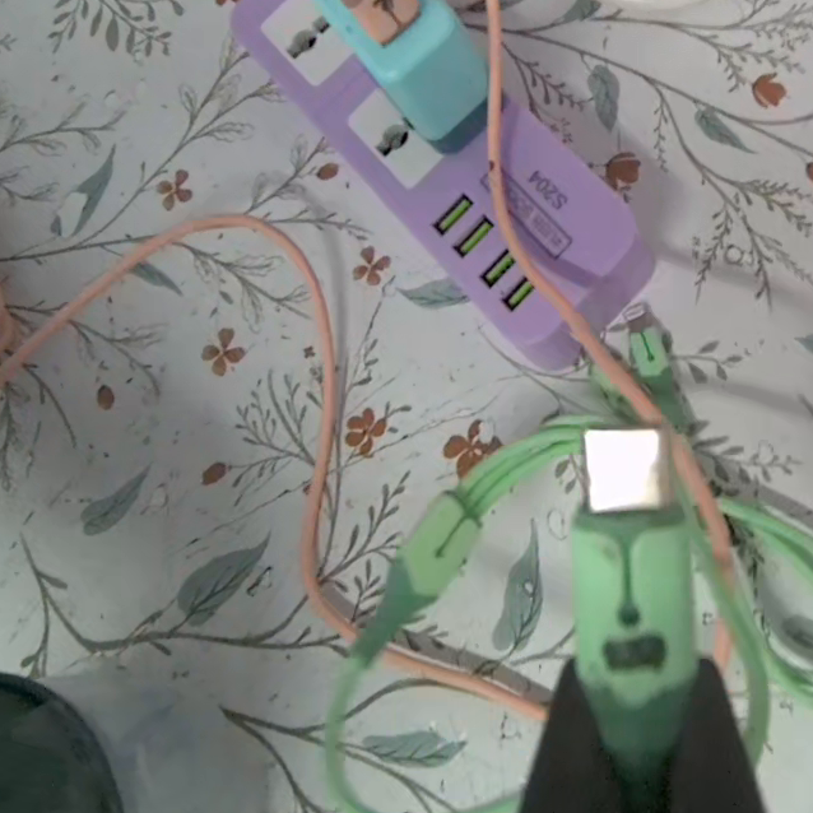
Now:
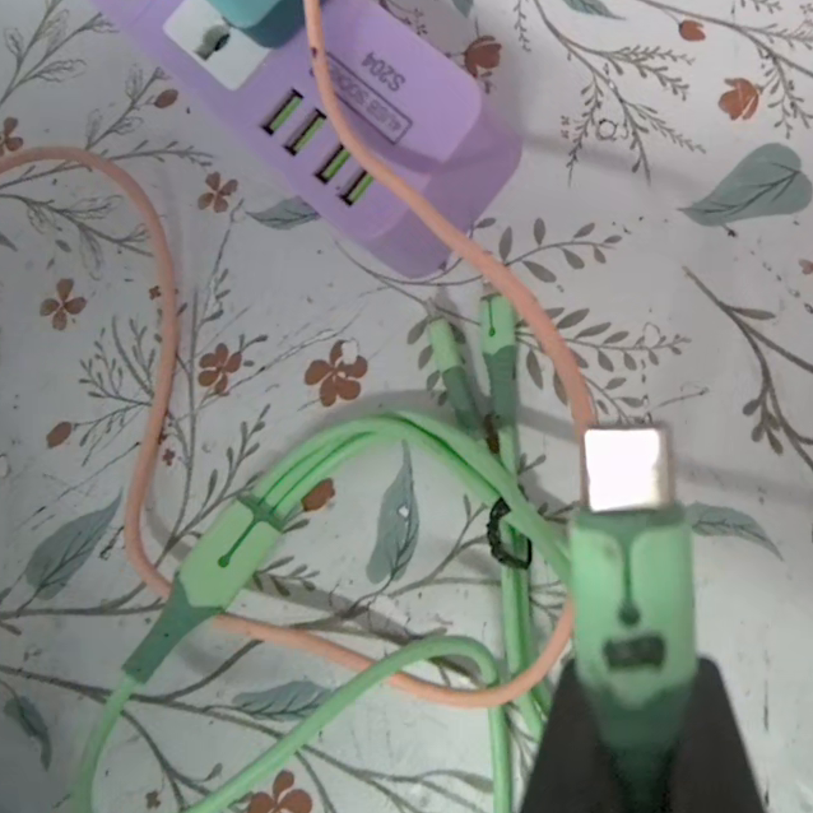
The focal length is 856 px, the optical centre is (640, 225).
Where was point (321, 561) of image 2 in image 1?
[451, 622]
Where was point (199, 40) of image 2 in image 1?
[379, 136]
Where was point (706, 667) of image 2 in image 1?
on the gripper
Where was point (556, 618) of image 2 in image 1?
hidden
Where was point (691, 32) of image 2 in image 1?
out of view
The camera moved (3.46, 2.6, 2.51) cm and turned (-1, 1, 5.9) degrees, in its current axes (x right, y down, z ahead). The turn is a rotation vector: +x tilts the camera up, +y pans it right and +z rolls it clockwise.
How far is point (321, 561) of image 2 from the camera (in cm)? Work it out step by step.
In image 1: (451, 622)
Lens distortion: small, but non-square pixels can throw off triangulation
Depth ~ 21.9 cm
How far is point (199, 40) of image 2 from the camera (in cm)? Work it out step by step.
In image 1: (379, 136)
Lens distortion: small, but non-square pixels can throw off triangulation
Depth ~ 23.5 cm
